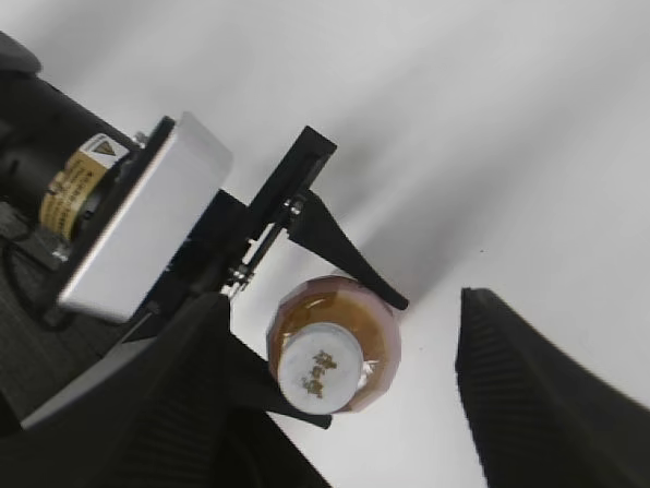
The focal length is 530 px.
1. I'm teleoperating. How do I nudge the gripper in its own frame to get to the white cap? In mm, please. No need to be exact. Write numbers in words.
left: eight millimetres / down: fifty-two millimetres / forward: fifty-two millimetres
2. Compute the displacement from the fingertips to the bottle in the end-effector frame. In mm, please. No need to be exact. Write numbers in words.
left: four millimetres / down: forty-six millimetres / forward: fifty-eight millimetres
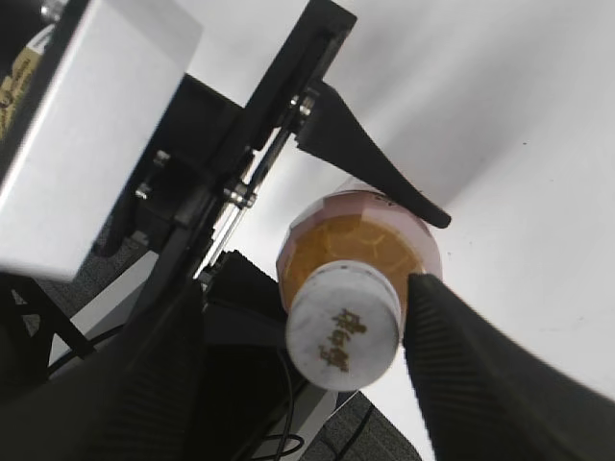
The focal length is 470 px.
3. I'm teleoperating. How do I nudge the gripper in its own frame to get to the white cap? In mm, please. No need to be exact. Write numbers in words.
right: ten millimetres / down: one millimetre / back: two millimetres
